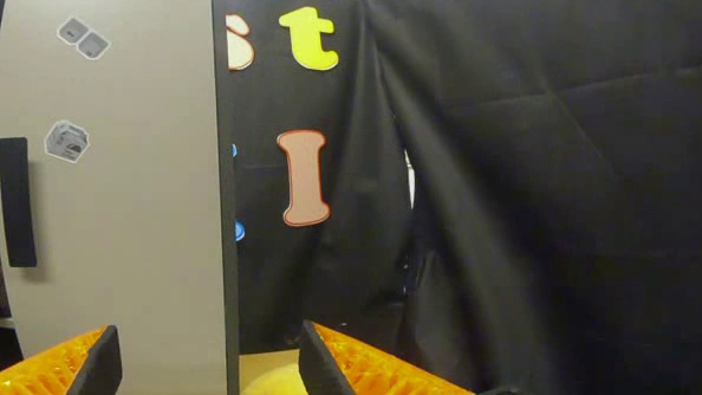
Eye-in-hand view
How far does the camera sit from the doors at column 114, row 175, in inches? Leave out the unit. 14
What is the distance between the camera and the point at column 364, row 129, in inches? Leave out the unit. 51
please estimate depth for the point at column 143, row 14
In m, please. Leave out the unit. 0.35
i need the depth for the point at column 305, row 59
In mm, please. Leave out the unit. 1219
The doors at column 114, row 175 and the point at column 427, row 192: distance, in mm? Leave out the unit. 981
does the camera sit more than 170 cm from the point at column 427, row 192 No
